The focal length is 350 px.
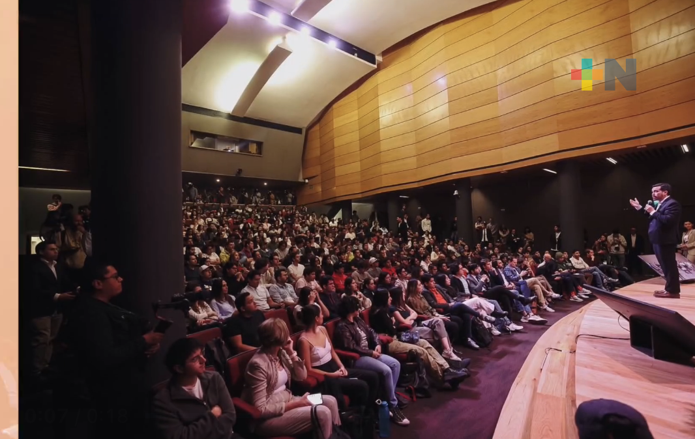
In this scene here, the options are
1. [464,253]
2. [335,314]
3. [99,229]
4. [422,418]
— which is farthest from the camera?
[464,253]

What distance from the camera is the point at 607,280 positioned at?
6477 mm

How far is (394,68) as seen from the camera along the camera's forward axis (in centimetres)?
1160

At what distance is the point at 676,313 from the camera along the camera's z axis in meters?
1.23

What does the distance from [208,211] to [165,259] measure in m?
9.94

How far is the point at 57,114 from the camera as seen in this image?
4.75m

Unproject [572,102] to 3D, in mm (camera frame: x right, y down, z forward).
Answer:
(4727, -2456, 7289)

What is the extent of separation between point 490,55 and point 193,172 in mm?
10596

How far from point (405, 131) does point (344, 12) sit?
151 inches

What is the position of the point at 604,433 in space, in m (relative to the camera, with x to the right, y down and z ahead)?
(0.57, 0.48, 0.77)

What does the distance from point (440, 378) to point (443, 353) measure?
48 centimetres

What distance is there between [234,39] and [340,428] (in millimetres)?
10716

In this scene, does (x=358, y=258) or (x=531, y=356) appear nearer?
(x=531, y=356)

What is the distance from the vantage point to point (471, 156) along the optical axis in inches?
359

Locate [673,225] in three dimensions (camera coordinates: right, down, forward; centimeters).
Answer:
(239, 4, 255)

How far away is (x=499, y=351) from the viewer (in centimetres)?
385

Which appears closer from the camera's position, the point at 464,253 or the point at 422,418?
the point at 422,418

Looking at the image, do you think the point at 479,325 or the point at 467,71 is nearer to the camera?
the point at 479,325

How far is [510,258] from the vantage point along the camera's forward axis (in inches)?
278

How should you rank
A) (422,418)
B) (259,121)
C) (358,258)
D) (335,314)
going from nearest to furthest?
(422,418) → (335,314) → (358,258) → (259,121)

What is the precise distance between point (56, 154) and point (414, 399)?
302 inches

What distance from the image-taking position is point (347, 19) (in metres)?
10.3

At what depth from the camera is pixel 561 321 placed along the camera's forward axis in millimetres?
3650
